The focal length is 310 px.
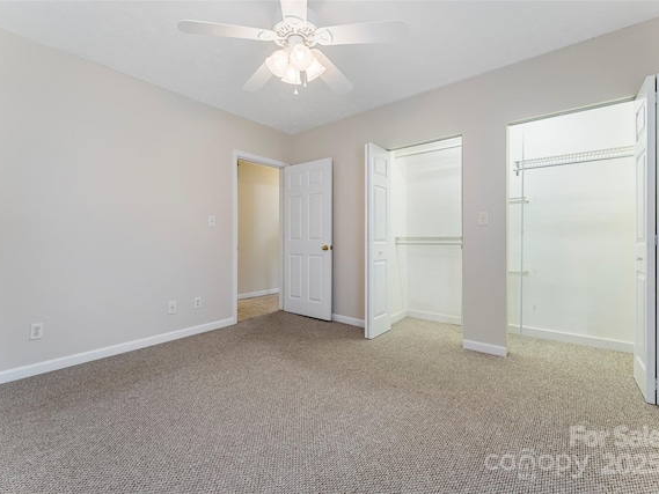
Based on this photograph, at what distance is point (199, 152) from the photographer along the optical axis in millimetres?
3323

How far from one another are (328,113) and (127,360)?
3.23 metres

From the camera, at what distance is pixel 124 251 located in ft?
9.09

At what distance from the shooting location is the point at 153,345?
294 centimetres

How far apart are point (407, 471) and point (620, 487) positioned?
84cm

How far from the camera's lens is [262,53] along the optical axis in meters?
2.47

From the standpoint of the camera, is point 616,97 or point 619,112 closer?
point 616,97

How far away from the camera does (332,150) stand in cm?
395

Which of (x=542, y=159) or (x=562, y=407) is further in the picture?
(x=542, y=159)

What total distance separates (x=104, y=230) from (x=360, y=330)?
2.71 m

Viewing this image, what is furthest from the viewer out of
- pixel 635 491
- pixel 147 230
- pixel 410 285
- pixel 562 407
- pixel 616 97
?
pixel 410 285

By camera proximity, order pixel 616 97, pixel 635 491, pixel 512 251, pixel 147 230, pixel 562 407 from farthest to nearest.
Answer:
pixel 512 251 → pixel 147 230 → pixel 616 97 → pixel 562 407 → pixel 635 491

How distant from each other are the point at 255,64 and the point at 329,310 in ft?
8.95

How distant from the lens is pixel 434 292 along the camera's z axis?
3.98m

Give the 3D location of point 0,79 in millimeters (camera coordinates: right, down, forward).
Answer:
(-2341, -1194, 2133)

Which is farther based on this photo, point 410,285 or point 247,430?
point 410,285

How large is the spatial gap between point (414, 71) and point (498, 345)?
2.52 meters

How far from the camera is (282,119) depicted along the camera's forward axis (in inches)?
151

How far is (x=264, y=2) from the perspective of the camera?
193cm

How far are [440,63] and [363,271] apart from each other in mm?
2174

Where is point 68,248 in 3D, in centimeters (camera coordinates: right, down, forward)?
(-211, 1, 244)

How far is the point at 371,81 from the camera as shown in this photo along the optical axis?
293cm

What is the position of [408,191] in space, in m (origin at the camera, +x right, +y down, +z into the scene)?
(1.03, -0.73, 4.17)
